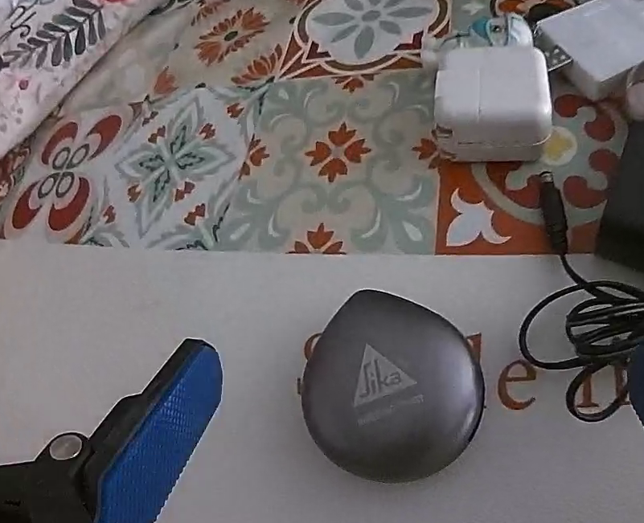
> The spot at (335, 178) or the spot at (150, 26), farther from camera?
spot at (150, 26)
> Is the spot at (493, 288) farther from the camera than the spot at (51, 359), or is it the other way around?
spot at (51, 359)
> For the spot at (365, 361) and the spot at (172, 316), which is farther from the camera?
spot at (172, 316)
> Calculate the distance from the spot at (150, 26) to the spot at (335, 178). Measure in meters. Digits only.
0.238
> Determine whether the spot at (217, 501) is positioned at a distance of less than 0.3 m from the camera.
yes
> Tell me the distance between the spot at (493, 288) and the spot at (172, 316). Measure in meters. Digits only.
0.130
